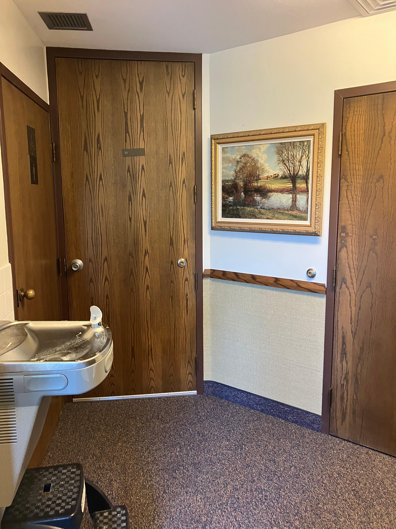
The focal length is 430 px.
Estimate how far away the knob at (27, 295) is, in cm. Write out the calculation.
Edges: (17, 294), (35, 294)
Actual span: about 8.7 cm
Span in the image = 35 - 17 = 18 px
Depth = focal length * actual span / span in the image = 430 * 8.7 / 18 = 207.8 cm
